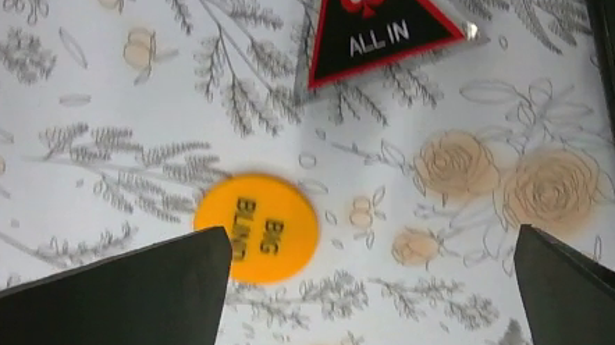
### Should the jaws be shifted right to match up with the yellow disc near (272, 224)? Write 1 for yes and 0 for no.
0

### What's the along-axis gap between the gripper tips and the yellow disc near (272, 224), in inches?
about 1.6 inches

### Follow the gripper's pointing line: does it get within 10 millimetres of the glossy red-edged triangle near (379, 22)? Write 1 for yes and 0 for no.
0

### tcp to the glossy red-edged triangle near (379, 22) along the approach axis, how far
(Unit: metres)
about 0.072 metres

